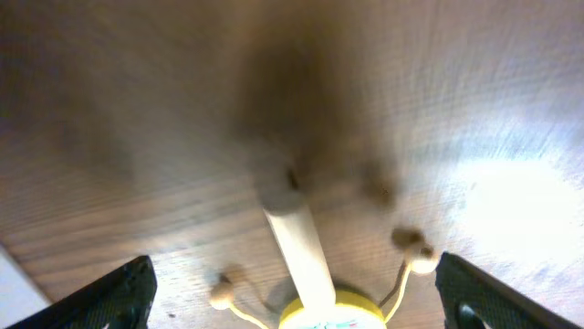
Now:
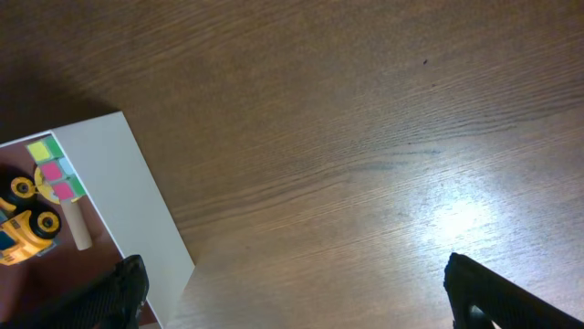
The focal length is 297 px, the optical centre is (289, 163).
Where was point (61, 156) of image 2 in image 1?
out of view
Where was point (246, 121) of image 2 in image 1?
[106, 20]
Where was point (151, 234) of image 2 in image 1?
out of view
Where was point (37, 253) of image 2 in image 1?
out of view
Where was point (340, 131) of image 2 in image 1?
[384, 43]
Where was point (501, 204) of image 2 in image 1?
out of view
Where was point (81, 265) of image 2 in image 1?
out of view
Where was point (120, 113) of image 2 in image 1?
out of view
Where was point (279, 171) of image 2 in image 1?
[215, 162]
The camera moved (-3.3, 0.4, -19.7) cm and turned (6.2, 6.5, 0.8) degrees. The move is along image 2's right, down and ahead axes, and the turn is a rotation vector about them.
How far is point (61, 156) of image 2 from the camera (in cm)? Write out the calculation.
Same point in image 1: out of view, so can't triangulate
Depth by eye ~ 24.8 cm
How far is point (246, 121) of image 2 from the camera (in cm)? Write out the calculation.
Same point in image 1: (106, 20)
Lens distortion: small
With the camera's turn undone = (106, 20) rotated by (-6.2, -6.5, -0.8) degrees = (64, 51)
Shift in x = 64 - 246 = -182 px
Pixels from centre = 64 - 289 = -225 px
Depth = (focal length * move right - pixels from centre * move ahead) / shift = (297 * (-3.3) - (-225) * (-19.7)) / (-182) = (-980.1 - 4432.5) / (-182) = -5412.6 / (-182) = 29.7 cm
